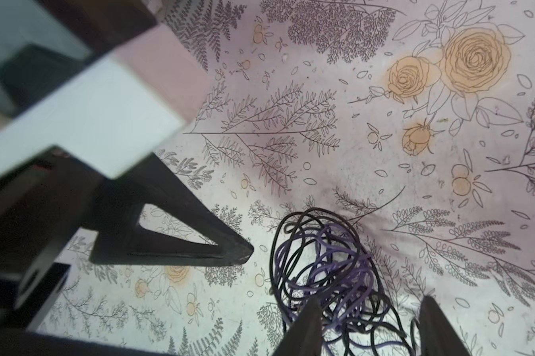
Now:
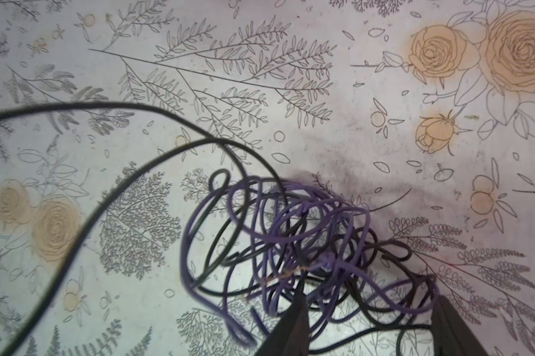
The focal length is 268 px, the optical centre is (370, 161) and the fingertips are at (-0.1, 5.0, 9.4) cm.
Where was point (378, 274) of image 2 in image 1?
[390, 256]
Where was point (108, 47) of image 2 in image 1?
[194, 129]
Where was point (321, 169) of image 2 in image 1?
[339, 184]
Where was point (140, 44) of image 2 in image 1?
[212, 122]
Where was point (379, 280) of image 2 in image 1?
[392, 262]
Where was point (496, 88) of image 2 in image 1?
[458, 93]
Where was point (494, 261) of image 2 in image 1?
[479, 232]
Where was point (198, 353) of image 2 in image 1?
[273, 336]
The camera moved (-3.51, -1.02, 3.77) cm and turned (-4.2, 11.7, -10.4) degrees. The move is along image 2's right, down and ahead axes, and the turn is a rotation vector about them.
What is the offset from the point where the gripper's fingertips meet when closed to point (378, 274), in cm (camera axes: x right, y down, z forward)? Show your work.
Same point in image 1: (390, 256)
Lens distortion: small
Corrected for the turn = (390, 256) rotated by (4.2, -11.7, 10.4) degrees = (320, 233)
Parallax in x = 320 − 378 = -58 px
Pixels from centre = 320 − 370 = -50 px
Depth = (focal length × move right − pixels from centre × move ahead) ÷ parallax = (268 × (-3.51) − (-50) × 3.77) ÷ (-58) = (-940.68 − (-188.5)) ÷ (-58) = -752.18 ÷ (-58) = 13.0 cm
Right of the camera ≈ 0.4 cm
Down from the camera ≈ 5.1 cm
From the fingertips = (right, down, depth) − fingertips = (0.4, 5.1, 13.0) − (-0.1, 5.0, 9.4) = (0.5, 0.1, 3.6) cm
Between the fingers? no
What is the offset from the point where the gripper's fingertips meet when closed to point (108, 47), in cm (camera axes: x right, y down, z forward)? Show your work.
Same point in image 1: (194, 129)
Lens distortion: small, but non-square pixels can throw off triangulation
Depth by eye ≈ 17.2 cm
Right of the camera ≈ -16.9 cm
Down from the camera ≈ -6.9 cm
From the fingertips = (right, down, depth) − fingertips = (-16.9, -6.9, 17.2) − (-0.1, 5.0, 9.4) = (-16.8, -11.9, 7.8) cm
Between the fingers? no
